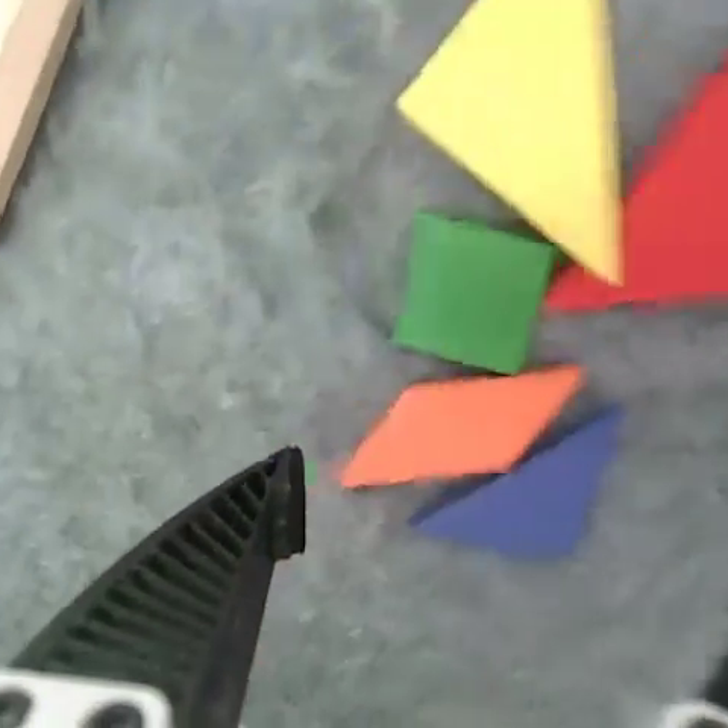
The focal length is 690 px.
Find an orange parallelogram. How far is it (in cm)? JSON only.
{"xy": [457, 423], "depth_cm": 19.0}
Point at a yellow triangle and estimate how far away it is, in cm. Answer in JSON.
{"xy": [537, 106], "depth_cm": 17.2}
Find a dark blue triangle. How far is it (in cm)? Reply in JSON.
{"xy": [531, 493], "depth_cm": 19.5}
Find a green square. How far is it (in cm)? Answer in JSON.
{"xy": [469, 290], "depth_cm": 18.2}
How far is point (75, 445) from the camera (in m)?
0.20
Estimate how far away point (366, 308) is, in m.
0.19
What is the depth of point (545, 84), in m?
0.17
